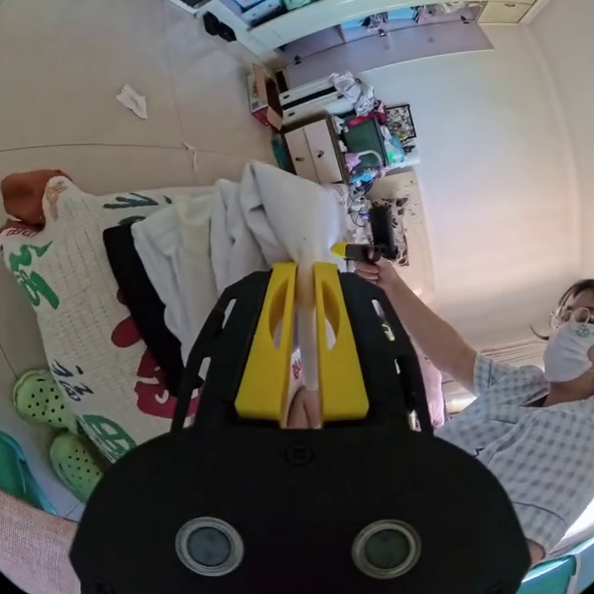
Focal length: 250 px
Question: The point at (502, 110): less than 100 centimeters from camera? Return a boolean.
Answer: False

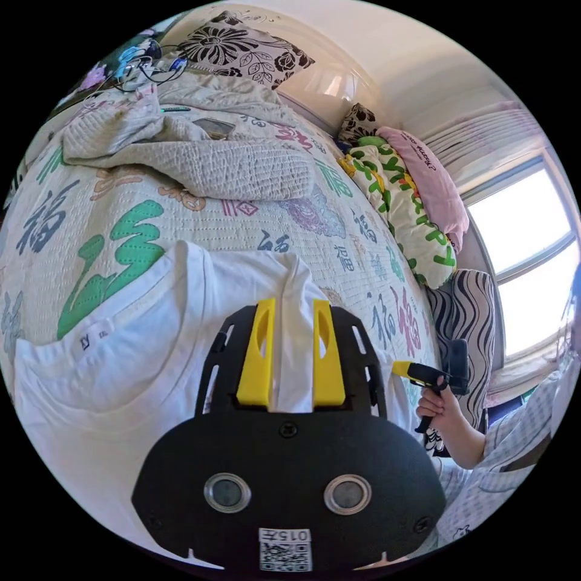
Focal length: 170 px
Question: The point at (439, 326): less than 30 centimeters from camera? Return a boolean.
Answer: False

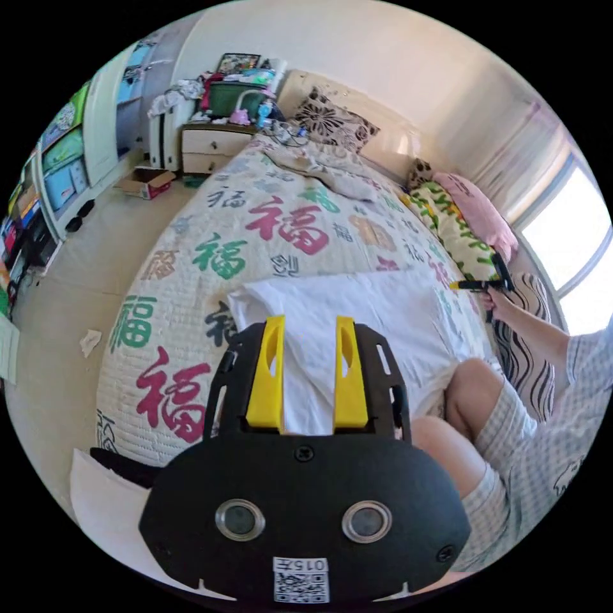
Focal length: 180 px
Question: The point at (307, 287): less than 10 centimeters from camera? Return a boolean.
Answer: False

